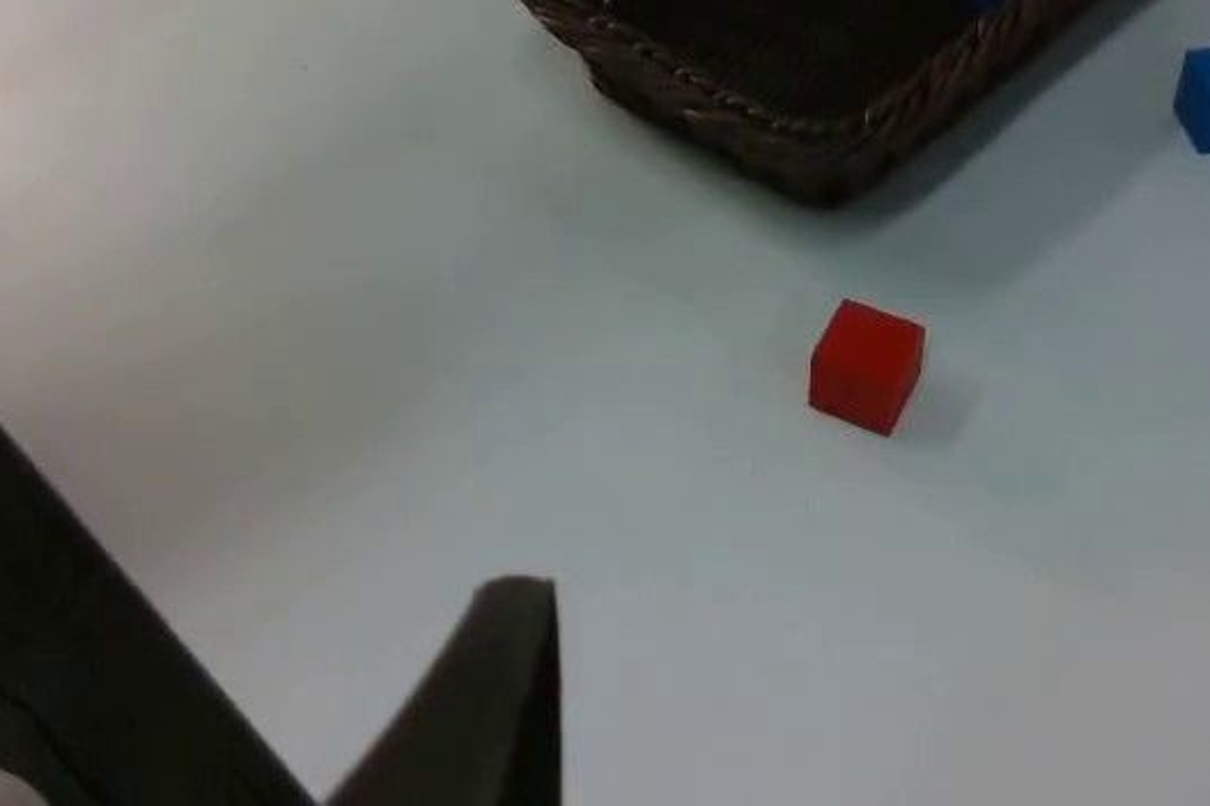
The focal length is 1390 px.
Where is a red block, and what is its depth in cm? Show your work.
Position in the image: (866, 359)
Edges: (844, 420), (886, 313)
Size in pixels = √((886 - 844)² + (420 - 313)²) = 115 px
True size ≈ 3.8 cm
Distance from the camera = focal length · true size / size in pixels = 1390 · 3.8 / 115 = 45.9 cm
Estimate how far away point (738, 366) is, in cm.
49.1
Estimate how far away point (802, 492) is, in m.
0.454
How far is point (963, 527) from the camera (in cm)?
44.1
